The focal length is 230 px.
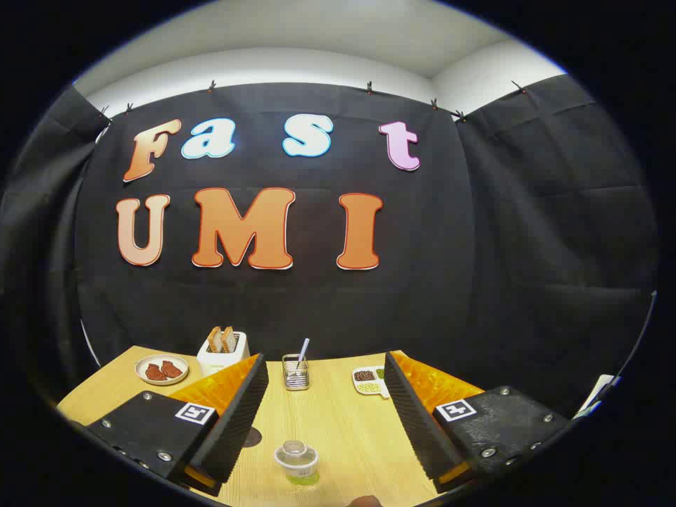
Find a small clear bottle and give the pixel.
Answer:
(296, 461)

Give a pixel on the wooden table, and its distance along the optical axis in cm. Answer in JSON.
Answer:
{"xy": [334, 429], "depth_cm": 37.1}

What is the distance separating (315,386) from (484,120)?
60.82 inches

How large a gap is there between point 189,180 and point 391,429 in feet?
3.549

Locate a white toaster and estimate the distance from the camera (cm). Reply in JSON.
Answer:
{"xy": [223, 360], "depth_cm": 45.2}

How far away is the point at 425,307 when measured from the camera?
84.3 cm

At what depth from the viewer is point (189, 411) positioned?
0.172ft

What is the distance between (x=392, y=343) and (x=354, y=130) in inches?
39.02

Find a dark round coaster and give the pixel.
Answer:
(252,437)

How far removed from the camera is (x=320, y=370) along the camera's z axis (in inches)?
27.18

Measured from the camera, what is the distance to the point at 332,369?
0.705m

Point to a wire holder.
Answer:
[296,373]

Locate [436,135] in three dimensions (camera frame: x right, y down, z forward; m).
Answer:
(0.496, -0.673, 0.927)

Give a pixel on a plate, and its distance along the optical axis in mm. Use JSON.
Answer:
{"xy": [161, 370], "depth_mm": 492}

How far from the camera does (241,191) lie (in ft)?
2.393

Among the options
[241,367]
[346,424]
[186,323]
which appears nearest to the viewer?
[241,367]

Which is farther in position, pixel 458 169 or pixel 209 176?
pixel 458 169

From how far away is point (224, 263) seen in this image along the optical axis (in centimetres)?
71.0

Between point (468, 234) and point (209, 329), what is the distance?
1130mm

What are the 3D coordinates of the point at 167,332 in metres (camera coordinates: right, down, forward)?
(-0.662, 0.345, 0.667)

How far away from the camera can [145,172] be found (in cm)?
65.4

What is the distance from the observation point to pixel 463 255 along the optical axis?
0.881 m
